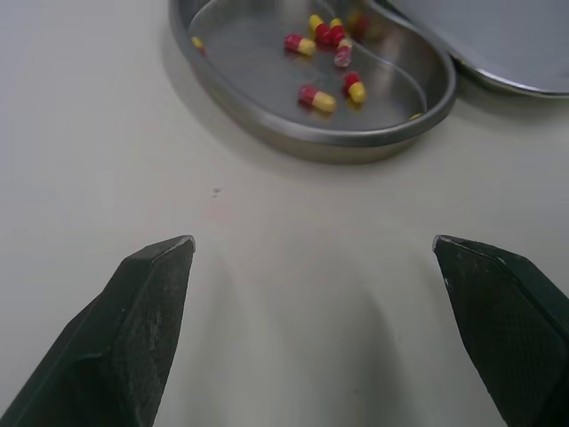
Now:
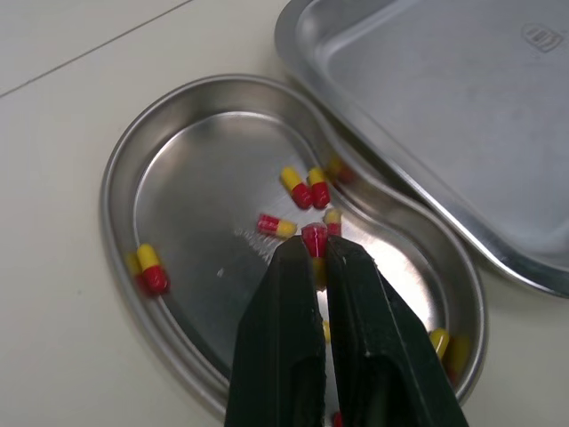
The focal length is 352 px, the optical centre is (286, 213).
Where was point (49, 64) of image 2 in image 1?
out of view
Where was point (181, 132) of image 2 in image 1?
out of view
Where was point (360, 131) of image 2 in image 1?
out of view
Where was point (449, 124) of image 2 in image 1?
[455, 14]
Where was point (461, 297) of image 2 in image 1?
[447, 78]
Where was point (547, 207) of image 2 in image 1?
[529, 70]
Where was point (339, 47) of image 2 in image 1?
out of view
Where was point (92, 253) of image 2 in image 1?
[157, 22]
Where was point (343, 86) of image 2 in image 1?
out of view
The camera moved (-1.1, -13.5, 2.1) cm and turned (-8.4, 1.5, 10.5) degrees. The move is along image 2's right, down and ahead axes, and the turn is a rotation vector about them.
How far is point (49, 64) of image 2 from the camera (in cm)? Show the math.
Same point in image 1: out of view, so can't triangulate
Depth: about 20.2 cm
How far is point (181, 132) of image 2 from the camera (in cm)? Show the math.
Same point in image 1: out of view, so can't triangulate
Depth: about 16.9 cm
